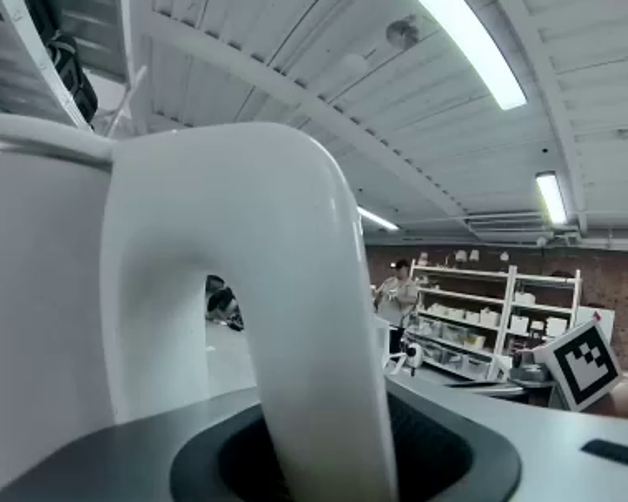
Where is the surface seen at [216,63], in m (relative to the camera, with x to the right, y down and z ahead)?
(-0.936, -1.721, 1.936)

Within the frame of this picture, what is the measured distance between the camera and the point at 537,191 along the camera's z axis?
2535 millimetres

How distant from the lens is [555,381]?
148 mm

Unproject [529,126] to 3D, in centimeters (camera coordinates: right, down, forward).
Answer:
(200.7, -118.8, 171.6)

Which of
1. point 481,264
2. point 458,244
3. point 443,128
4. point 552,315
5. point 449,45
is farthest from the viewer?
point 458,244

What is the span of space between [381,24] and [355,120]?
4.122 ft

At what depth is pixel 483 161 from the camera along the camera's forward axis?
8.239ft

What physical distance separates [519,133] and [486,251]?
243.7 cm

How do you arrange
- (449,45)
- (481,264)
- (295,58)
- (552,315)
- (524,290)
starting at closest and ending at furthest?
(449,45) < (295,58) < (552,315) < (524,290) < (481,264)

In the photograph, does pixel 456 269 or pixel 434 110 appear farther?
pixel 456 269

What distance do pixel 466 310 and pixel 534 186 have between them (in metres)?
2.305

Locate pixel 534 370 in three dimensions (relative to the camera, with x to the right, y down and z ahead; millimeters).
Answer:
(209, 117, 174)

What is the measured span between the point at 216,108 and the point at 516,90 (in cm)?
337.6

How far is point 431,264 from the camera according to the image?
455.6 cm

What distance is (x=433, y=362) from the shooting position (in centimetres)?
388.2

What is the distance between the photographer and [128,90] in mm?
1137

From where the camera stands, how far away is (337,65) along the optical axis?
192.7 cm

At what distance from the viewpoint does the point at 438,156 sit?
2771 millimetres

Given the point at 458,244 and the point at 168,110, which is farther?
the point at 458,244

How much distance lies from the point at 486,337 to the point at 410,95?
370.9 cm

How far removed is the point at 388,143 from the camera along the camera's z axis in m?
2.859

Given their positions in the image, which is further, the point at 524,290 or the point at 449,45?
the point at 524,290

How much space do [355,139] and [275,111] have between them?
105.6 cm
